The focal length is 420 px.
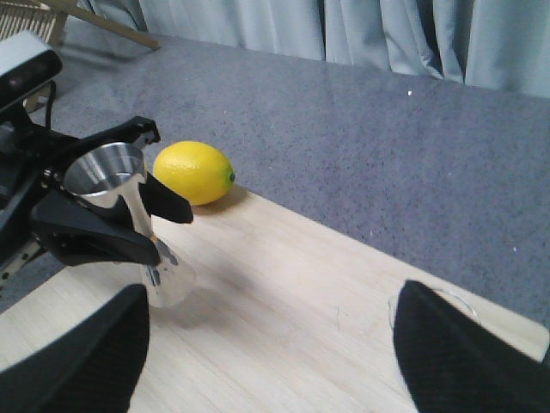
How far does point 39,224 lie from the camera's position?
9.62 inches

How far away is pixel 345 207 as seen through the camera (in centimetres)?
43.6

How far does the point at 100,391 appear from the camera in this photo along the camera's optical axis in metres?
0.08

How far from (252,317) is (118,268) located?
0.15m

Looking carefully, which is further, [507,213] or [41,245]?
[507,213]

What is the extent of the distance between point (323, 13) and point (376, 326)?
540mm

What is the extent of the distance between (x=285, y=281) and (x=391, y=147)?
0.24 metres

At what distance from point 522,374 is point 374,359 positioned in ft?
0.77

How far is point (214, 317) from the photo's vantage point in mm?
337

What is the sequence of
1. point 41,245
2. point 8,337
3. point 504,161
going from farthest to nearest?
point 504,161 → point 8,337 → point 41,245

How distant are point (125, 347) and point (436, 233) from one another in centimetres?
34.4

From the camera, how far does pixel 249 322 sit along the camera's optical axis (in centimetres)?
32.9

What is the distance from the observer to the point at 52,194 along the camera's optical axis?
0.834 ft

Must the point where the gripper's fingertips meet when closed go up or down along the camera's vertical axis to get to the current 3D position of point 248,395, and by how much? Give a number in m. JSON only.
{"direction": "down", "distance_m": 0.102}

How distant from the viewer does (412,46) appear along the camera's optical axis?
591 mm

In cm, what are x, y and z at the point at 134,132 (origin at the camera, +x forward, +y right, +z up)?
(32.1, -10.9, 4.9)

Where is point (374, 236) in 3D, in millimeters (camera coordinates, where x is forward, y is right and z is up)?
(399, 91, -37)

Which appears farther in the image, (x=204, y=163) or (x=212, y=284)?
(x=204, y=163)

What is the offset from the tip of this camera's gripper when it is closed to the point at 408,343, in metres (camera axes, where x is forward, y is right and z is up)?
(-0.010, 0.032, -0.005)

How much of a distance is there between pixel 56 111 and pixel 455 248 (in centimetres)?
69.4

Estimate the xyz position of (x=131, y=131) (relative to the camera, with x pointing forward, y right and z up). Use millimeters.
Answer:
(319, -111, 50)

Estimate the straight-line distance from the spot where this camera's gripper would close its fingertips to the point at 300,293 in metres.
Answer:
0.23

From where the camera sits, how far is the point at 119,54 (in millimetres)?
915

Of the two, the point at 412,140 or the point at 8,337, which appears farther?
the point at 412,140

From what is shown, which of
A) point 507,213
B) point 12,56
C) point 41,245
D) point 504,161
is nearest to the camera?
point 12,56

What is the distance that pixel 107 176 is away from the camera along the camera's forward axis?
25.6cm

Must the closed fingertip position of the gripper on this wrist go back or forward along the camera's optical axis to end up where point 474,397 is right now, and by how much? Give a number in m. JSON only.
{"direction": "back", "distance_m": 0.041}
